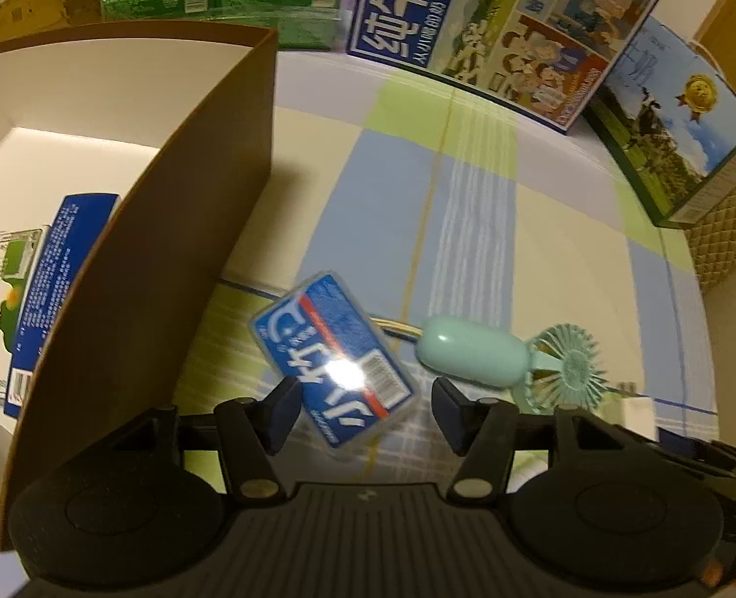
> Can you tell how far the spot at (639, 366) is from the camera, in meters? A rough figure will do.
about 0.25 meters
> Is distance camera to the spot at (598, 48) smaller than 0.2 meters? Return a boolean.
false
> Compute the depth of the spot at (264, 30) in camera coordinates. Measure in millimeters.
about 151 millimeters
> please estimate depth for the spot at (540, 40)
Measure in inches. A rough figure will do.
about 11 inches
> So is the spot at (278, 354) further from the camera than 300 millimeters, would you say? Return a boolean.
false
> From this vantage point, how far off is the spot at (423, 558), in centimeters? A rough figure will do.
about 4 centimeters
